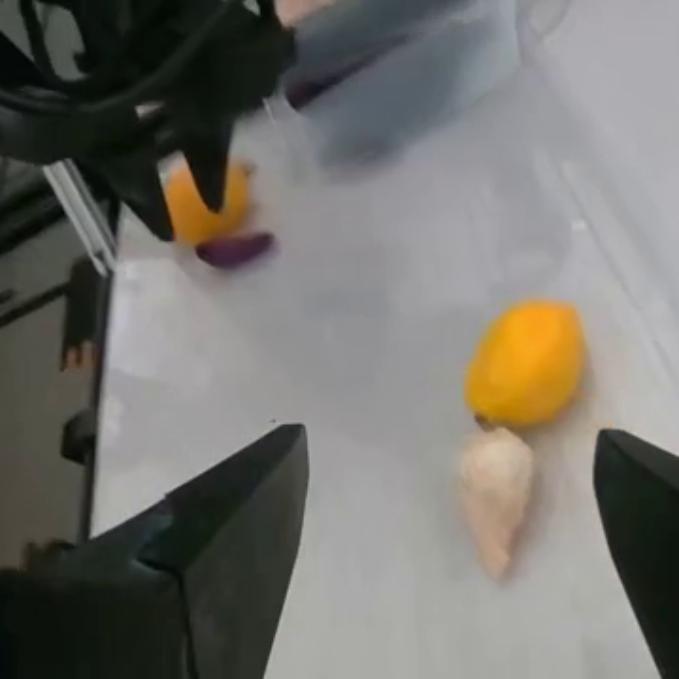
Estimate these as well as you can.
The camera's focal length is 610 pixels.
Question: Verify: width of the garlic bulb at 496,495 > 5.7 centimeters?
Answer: no

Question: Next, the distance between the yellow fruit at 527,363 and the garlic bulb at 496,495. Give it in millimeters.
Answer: around 61 millimeters

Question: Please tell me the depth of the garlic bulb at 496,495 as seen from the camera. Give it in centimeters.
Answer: around 26.5 centimeters

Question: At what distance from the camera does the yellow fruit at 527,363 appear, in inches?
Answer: around 11.0 inches

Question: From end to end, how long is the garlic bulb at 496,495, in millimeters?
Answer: around 69 millimeters

